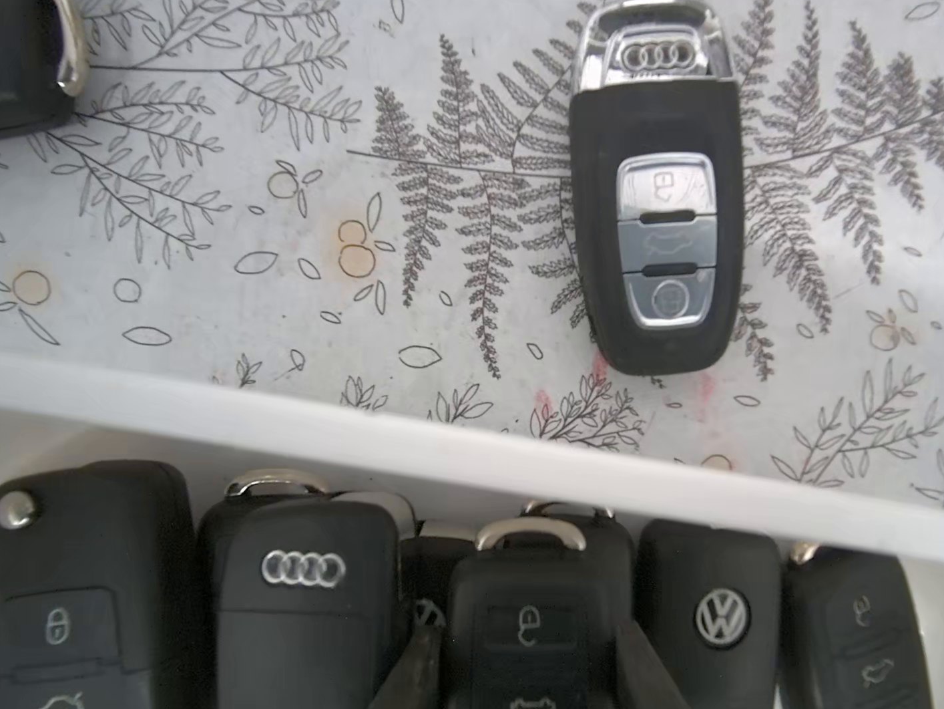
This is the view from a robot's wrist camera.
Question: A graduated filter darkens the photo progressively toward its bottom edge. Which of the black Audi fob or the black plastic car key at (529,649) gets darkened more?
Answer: The black plastic car key

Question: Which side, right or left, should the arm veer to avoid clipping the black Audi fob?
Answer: Left

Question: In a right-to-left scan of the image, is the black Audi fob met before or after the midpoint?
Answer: Before

